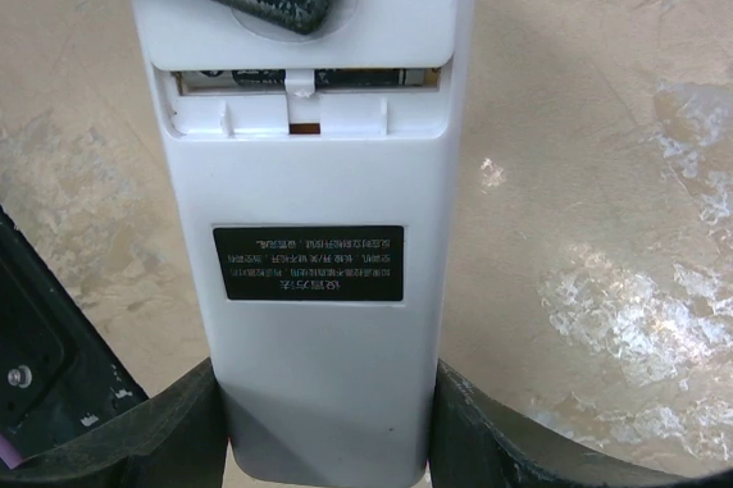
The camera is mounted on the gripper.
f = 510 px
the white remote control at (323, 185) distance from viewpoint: 9 cm
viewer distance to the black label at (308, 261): 10 cm
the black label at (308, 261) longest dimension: 4 cm
